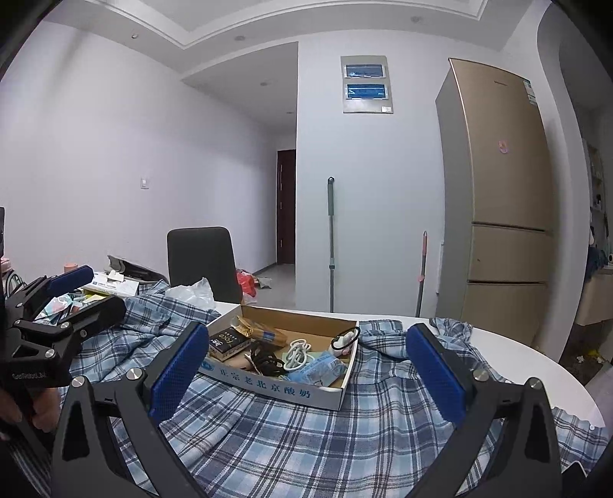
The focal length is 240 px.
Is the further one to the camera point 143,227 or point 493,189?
point 143,227

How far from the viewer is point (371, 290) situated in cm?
144.2

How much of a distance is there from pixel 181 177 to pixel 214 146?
0.688 meters

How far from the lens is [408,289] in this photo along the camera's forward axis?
1375 millimetres

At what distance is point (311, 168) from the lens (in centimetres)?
144.1

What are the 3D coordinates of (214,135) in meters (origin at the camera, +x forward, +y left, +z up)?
(2.373, 1.069, 1.428)

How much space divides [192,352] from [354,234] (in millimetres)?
1393

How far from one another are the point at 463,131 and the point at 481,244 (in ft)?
1.698

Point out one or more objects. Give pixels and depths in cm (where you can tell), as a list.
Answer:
- white round-edged table (536, 368)
- pale blue pack (322, 370): 27.8 cm

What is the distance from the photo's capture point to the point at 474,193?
76.9cm

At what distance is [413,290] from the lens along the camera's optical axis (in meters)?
1.367

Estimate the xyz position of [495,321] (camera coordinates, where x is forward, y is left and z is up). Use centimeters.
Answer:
(80.1, -88.9, -30.5)

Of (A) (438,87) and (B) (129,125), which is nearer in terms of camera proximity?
(A) (438,87)

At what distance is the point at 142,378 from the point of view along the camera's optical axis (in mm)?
61

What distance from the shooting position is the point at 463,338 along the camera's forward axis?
1.176 ft

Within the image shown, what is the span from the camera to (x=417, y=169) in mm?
1252

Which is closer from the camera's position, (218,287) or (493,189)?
(493,189)

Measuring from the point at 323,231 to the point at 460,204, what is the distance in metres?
0.838
